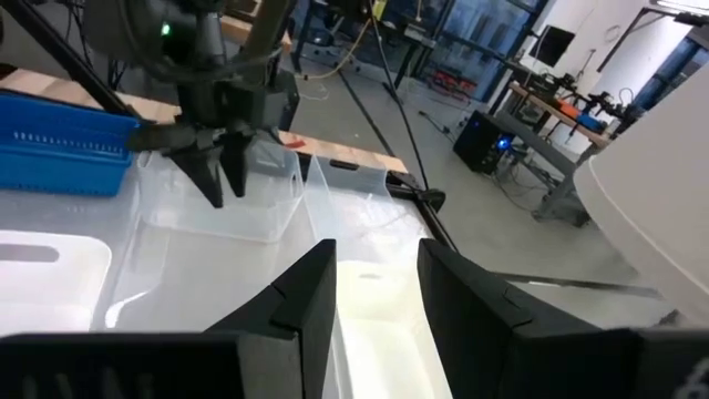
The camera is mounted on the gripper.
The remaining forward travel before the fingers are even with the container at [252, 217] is 15 inches.
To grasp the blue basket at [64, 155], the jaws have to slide left.
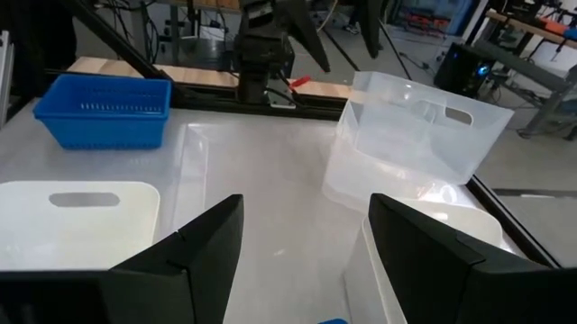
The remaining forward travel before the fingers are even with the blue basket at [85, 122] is 11 inches.
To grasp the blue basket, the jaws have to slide left.
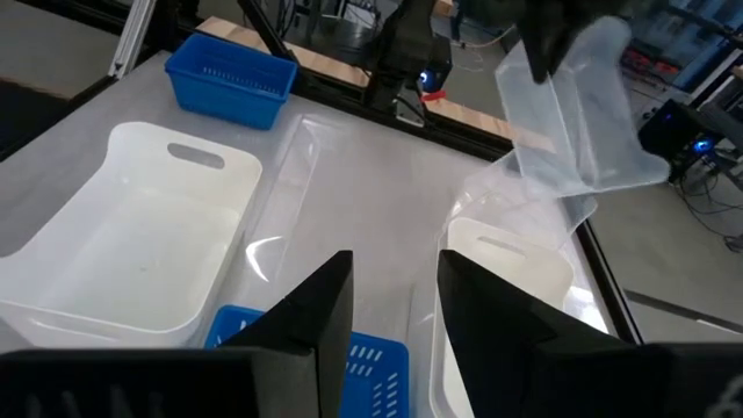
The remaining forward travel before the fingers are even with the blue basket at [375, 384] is 6 inches.
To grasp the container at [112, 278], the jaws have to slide left.
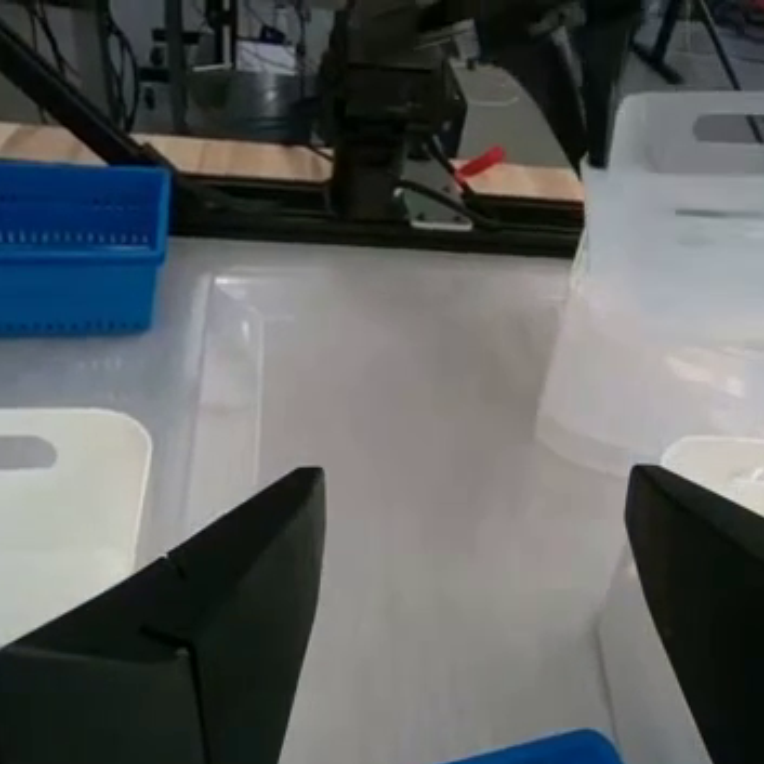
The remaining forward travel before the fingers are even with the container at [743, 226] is 9 inches.
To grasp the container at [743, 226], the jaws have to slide right.
